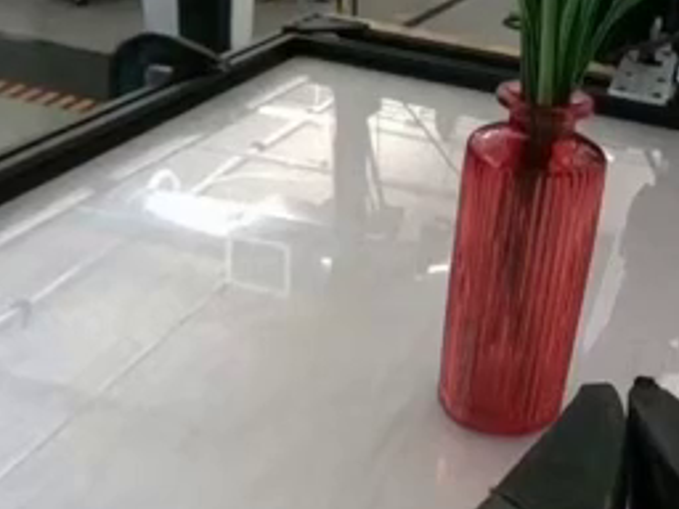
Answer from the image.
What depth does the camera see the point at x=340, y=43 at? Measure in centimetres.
78.4 centimetres
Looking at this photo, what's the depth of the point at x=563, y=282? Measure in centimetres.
30.9 centimetres
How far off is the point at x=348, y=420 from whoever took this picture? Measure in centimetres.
34.7 centimetres
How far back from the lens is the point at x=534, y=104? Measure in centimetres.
28.5 centimetres
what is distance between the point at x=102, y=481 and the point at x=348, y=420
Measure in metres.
0.089 metres
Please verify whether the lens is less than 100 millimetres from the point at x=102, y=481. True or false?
false
